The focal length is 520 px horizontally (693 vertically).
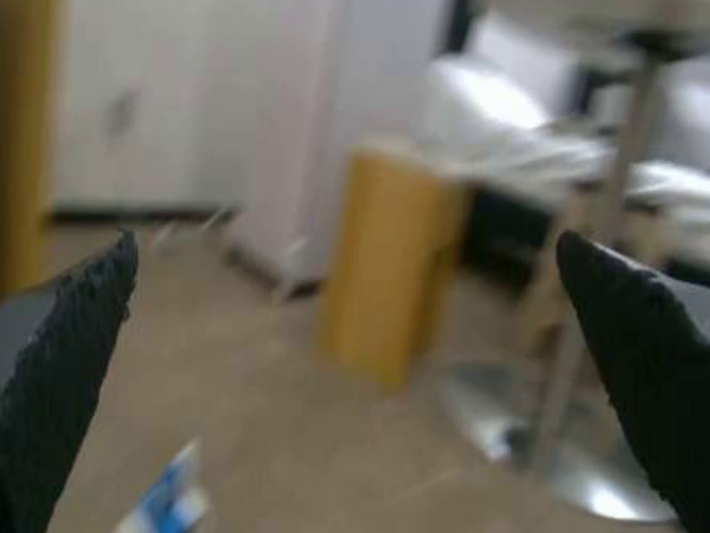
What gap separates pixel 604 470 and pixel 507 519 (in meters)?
0.375

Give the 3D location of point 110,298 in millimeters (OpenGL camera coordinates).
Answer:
(-51, -5, -102)

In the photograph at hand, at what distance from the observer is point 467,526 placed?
898 mm

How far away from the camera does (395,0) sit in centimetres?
154.5

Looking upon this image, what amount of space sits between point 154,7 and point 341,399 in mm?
1129

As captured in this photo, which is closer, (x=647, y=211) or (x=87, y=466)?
(x=87, y=466)

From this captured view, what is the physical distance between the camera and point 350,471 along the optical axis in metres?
0.919

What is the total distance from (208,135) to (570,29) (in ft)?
4.011

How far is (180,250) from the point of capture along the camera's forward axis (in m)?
1.597

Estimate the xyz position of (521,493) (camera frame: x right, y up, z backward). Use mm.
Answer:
(320, -330, -1038)

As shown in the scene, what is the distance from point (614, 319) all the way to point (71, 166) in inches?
65.77

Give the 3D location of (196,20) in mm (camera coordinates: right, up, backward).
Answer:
(-545, 631, -1709)

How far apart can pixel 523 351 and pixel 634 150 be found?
748mm

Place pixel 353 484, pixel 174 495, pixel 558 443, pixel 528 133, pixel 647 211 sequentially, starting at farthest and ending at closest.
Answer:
pixel 528 133 → pixel 647 211 → pixel 558 443 → pixel 353 484 → pixel 174 495

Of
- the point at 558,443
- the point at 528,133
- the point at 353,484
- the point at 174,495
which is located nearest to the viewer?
the point at 174,495

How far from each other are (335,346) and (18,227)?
738mm

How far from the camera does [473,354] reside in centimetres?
161.7

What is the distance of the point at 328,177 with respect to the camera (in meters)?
1.523

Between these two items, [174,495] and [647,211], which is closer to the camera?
[174,495]

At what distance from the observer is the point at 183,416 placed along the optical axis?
89.8 cm

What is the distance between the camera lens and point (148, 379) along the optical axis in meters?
0.958

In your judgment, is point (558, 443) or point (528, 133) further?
point (528, 133)

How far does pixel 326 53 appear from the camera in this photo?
141.2 cm
